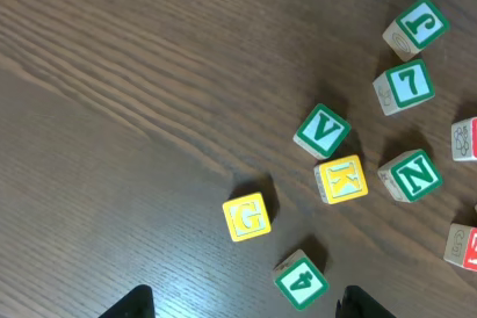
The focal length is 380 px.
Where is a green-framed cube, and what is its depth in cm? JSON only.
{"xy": [324, 129], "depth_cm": 27.7}
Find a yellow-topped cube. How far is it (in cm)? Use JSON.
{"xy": [246, 215], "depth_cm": 27.8}
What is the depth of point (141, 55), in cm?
31.6
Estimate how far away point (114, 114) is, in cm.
31.5
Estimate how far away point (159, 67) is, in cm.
31.4
